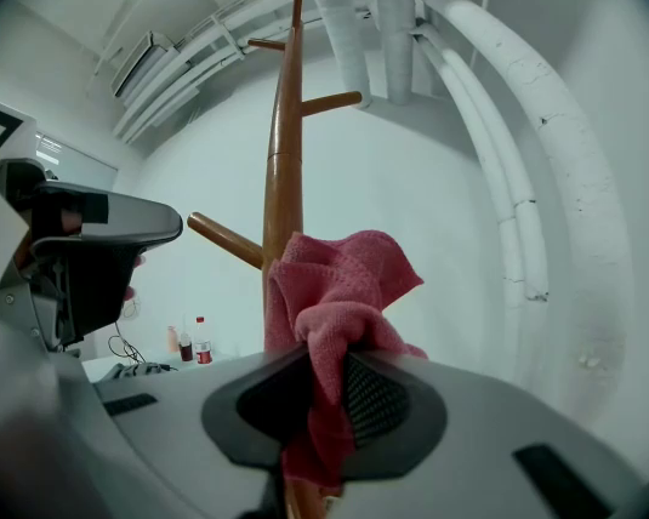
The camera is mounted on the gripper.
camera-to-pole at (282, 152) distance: 137 millimeters.
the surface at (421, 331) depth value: 548 millimeters.
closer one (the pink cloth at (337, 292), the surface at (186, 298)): The pink cloth at (337, 292).
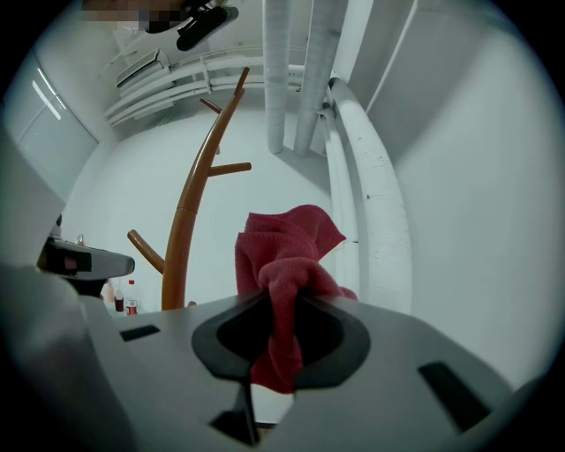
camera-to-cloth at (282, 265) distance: 98 millimeters.
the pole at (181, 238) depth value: 154 millimeters.
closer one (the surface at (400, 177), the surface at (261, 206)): The surface at (400, 177).
